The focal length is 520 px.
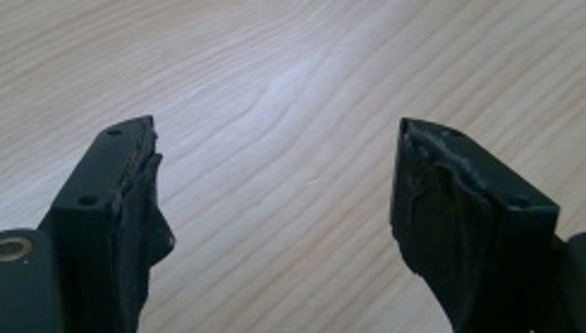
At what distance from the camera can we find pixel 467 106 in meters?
0.20

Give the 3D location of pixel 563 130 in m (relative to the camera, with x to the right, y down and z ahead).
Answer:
(0.102, -0.014, 0.213)

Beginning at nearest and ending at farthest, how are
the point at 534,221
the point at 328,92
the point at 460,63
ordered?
1. the point at 534,221
2. the point at 328,92
3. the point at 460,63

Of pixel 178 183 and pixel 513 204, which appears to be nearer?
pixel 513 204

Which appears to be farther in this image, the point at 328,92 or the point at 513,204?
the point at 328,92

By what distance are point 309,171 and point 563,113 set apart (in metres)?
0.11

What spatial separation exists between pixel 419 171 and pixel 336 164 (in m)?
0.08

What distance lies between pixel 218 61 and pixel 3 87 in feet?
0.23

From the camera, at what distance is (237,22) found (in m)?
0.18

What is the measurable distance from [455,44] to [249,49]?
0.08 m

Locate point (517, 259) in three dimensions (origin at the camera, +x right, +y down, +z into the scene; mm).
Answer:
(31, 13, 77)

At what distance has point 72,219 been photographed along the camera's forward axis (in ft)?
0.23

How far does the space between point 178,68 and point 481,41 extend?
0.12m

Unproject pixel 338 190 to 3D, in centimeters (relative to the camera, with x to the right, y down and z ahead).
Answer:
(1.4, 0.8, 17.7)

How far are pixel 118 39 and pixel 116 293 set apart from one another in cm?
11.9

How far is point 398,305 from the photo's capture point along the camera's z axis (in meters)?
0.17

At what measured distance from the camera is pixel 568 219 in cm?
20.0

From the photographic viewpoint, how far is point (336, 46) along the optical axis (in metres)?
0.20

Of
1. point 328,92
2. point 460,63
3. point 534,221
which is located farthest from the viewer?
point 460,63

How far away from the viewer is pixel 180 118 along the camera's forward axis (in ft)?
0.55

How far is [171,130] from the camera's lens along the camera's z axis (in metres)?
0.17

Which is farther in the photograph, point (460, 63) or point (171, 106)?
point (460, 63)

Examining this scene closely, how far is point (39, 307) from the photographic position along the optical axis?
58 mm
